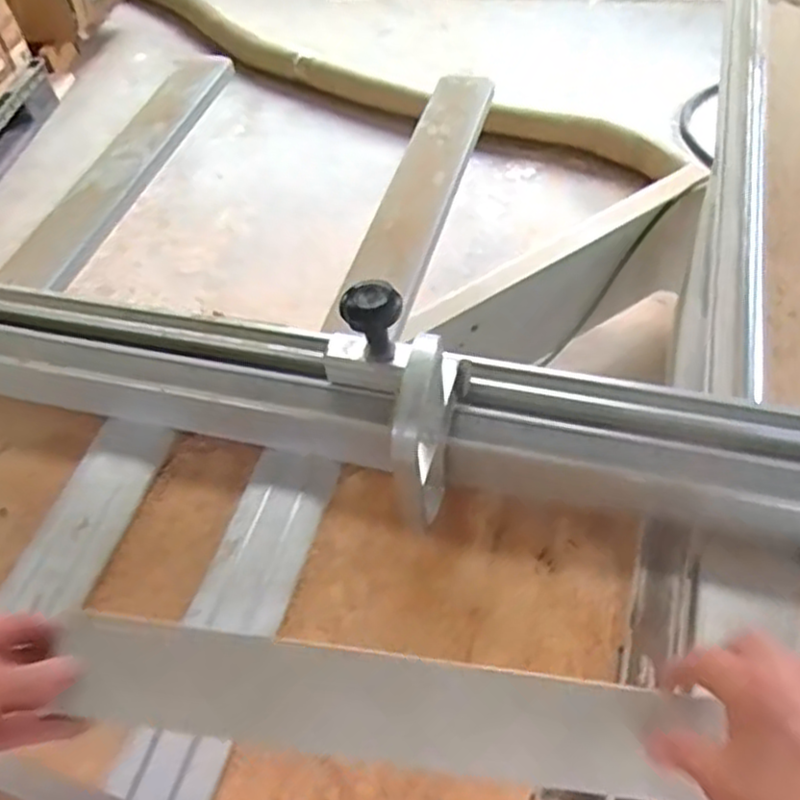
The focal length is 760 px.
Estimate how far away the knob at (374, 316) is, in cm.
59.5
